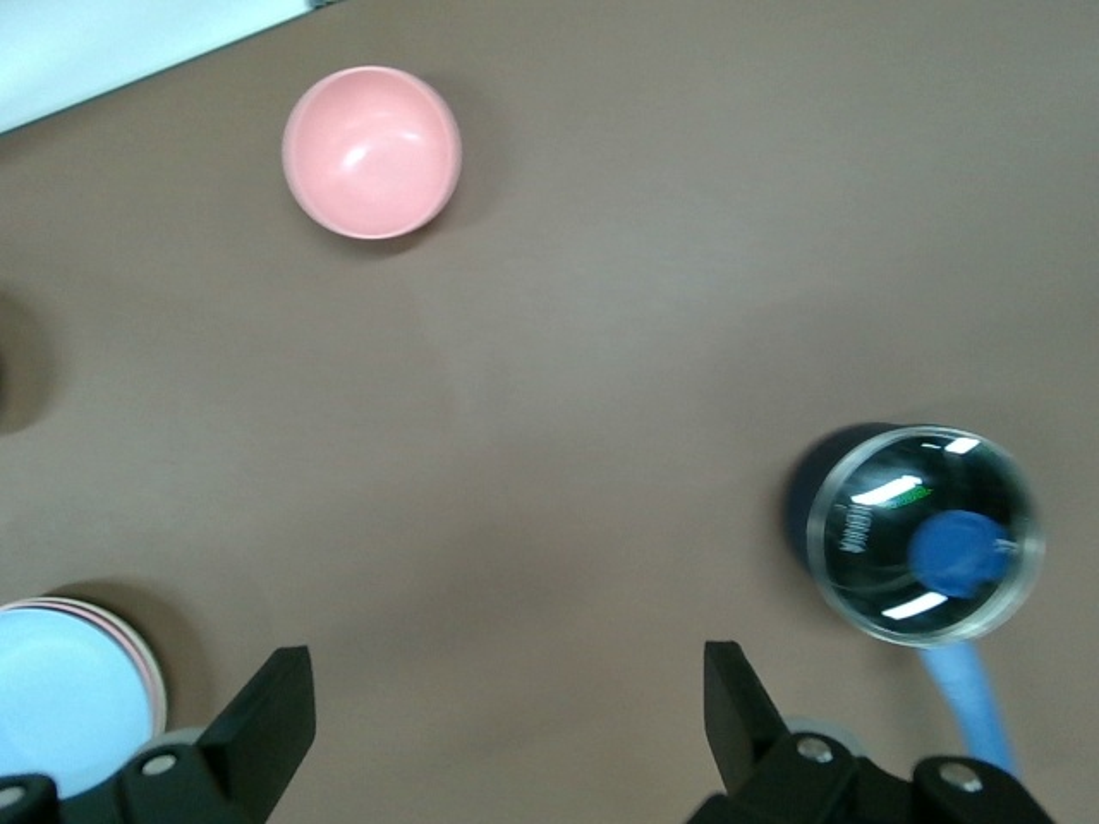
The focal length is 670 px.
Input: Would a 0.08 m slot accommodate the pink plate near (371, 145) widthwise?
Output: no
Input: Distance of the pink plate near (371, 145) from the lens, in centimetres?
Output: Looks like 57.0 cm.
